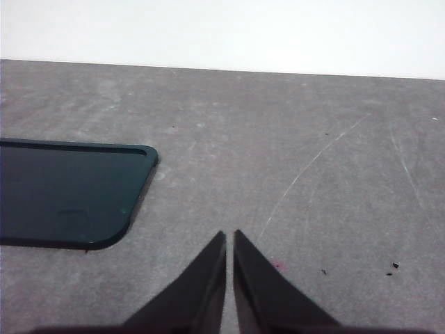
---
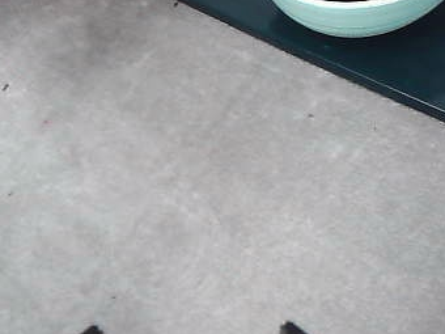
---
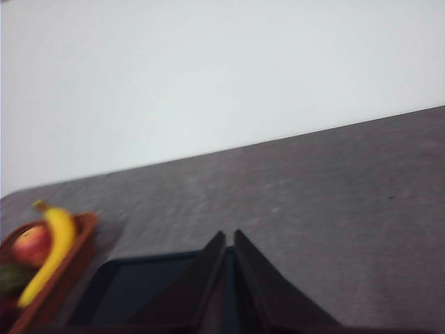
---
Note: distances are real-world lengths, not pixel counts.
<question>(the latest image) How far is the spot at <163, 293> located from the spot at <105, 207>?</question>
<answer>69.7 centimeters.</answer>
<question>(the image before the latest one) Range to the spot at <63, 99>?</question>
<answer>36.6 centimeters.</answer>
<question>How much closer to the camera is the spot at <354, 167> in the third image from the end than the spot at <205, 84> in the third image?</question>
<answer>34.2 centimeters.</answer>
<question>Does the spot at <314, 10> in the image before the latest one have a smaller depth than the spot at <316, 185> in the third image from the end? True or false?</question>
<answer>True.</answer>
